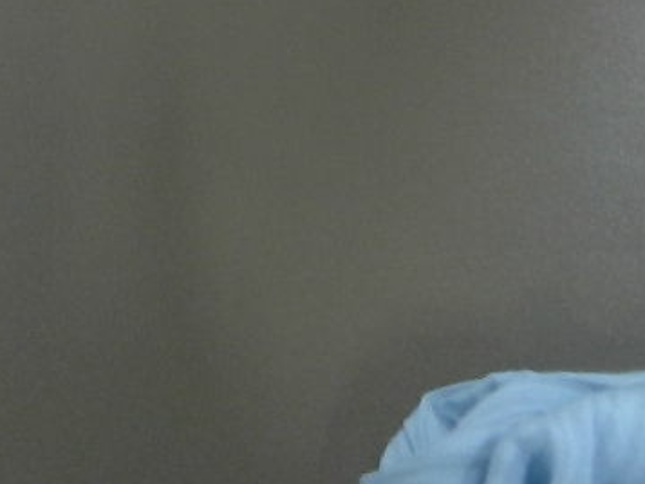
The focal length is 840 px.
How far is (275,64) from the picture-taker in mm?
231

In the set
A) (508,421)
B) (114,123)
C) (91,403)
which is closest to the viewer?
(508,421)

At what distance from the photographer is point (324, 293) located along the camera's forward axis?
0.679 feet

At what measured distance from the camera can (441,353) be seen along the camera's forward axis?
199 mm

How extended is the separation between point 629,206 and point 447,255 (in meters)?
0.046

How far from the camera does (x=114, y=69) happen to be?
236 millimetres

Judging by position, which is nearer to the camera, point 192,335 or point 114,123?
point 192,335

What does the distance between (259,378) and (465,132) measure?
8.1 cm

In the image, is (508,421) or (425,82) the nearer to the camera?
(508,421)

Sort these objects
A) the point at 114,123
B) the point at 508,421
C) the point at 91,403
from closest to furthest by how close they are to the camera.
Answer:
1. the point at 508,421
2. the point at 91,403
3. the point at 114,123

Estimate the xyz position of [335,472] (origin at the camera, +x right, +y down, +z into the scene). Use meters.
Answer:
(0.003, 0.051, 0.192)

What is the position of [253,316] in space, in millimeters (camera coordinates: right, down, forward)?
(-17, 18, 207)

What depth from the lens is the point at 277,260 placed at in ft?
0.693

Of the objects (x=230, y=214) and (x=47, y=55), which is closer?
(x=230, y=214)

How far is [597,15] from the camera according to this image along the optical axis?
0.737ft

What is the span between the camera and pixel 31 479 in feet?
0.656

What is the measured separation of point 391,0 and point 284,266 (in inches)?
3.28

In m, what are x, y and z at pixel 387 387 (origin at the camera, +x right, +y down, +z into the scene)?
(0.015, 0.033, 0.198)

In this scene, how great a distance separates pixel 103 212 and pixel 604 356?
0.129m

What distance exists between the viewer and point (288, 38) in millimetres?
233

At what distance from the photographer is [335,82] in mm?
227

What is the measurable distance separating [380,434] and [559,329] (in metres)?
0.048

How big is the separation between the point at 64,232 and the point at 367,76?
90 millimetres
